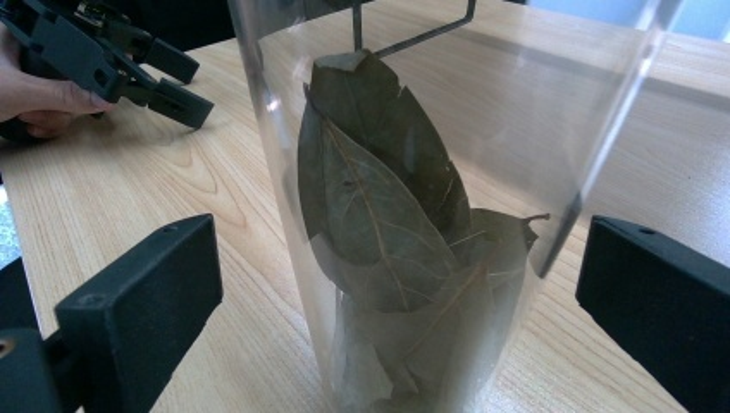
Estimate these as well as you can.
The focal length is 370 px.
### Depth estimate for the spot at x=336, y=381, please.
11.2 cm

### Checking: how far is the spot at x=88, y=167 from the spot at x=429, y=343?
27.4 cm

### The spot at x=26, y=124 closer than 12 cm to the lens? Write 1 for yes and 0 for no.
0

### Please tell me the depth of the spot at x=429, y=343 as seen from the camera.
8.0 cm

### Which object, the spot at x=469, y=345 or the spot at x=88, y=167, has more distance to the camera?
the spot at x=88, y=167

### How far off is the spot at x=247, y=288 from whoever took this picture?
17.6 cm

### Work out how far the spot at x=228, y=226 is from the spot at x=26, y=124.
18.6 cm

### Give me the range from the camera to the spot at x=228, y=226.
20.8 cm

